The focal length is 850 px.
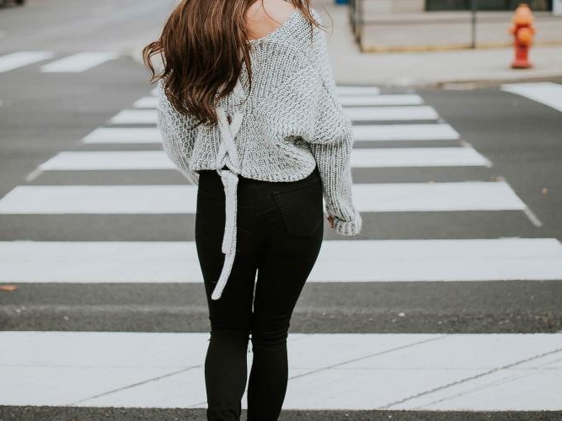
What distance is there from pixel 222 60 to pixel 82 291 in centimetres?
298

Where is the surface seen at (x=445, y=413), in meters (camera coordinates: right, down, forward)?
(0.68, 0.84, 3.54)

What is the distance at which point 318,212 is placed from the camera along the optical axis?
2689 millimetres

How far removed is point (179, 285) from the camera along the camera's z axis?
5116mm

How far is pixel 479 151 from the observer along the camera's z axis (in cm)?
858

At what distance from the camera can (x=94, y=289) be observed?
5.08 m

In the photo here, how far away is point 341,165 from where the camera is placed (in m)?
2.66

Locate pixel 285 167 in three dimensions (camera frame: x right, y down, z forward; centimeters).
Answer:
(1, -13, 254)

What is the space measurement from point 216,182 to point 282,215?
0.22 m

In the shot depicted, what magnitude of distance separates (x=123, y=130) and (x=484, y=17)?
53.3ft

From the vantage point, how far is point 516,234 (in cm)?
605

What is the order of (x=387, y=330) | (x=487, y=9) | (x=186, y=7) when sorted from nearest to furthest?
(x=186, y=7), (x=387, y=330), (x=487, y=9)

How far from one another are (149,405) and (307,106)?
1.71 metres

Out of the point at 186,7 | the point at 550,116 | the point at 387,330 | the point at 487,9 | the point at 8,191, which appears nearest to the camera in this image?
the point at 186,7

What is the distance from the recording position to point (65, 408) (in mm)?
3614

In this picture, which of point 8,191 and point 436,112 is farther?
point 436,112

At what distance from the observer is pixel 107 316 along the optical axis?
15.4 feet

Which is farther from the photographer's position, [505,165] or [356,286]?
[505,165]

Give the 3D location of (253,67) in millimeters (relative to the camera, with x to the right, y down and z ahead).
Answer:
(-81, -416, 2480)

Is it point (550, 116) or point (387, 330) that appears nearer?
point (387, 330)

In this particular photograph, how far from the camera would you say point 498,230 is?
6.15m

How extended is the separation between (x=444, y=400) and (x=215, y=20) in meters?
2.06

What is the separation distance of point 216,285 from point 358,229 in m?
0.55
